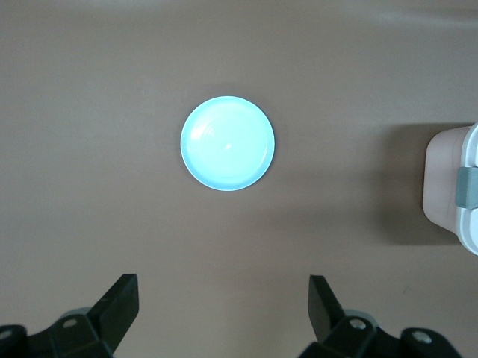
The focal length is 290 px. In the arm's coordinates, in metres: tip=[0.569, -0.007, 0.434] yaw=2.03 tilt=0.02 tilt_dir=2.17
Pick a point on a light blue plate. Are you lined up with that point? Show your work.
Light blue plate: at (228, 143)
Where the gripper would land: (233, 194)
Gap right in the picture ≈ -0.007 m
Gap up in the picture ≈ 0.104 m
Picture right, in the arm's axes = (cos(yaw), sin(yaw)) = (cos(2.03), sin(2.03)) = (-0.443, 0.896)
Picture up, in the arm's axes = (-sin(yaw), cos(yaw)) = (-0.896, -0.443)
Move = gap right · picture right + gap up · picture up = -0.007 · (-0.443, 0.896) + 0.104 · (-0.896, -0.443) = (-0.090, -0.052) m
Target = tip + move = (0.569, -0.007) + (-0.090, -0.052) = (0.479, -0.059) m
Length of the move = √((-0.090)² + (-0.052)²) = 0.104 m
Lined up (within 0.02 m)? 0.104 ≥ 0.02, so no
